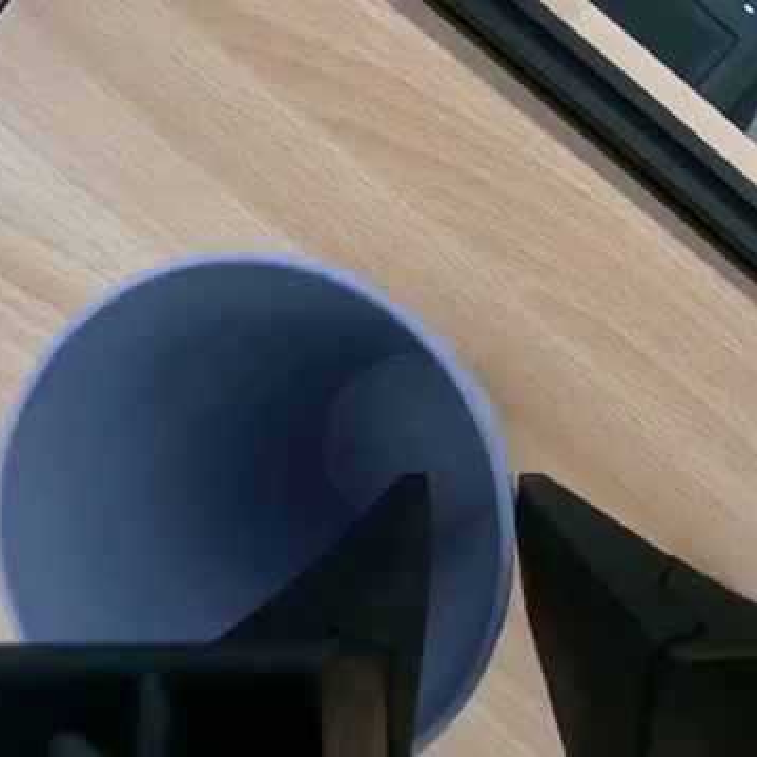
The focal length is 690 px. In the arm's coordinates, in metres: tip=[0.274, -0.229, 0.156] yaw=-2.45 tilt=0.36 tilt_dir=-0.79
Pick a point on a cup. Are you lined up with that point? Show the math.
Cup: pixel (167, 444)
Going straight down, the gripper lands at: (462, 441)
Gap right in the image ≈ -0.060 m
Gap up in the image ≈ 0.007 m
Image right, in the arm's axes = (cos(yaw), sin(yaw)) = (cos(-2.45), sin(-2.45)) = (-0.770, -0.638)
Image up, in the arm's axes = (-sin(yaw), cos(yaw)) = (0.638, -0.770)
Move = gap right × image right + gap up × image up = -0.060 × (-0.770, -0.638) + 0.007 × (0.638, -0.770) = (0.051, 0.033) m
Goal = tip + move = (0.274, -0.229) + (0.051, 0.033) = (0.325, -0.196) m
Length of the move = √(0.051² + 0.033²) = 0.061 m
Lined up (within 0.02 m)? 0.061 ≥ 0.02, so no
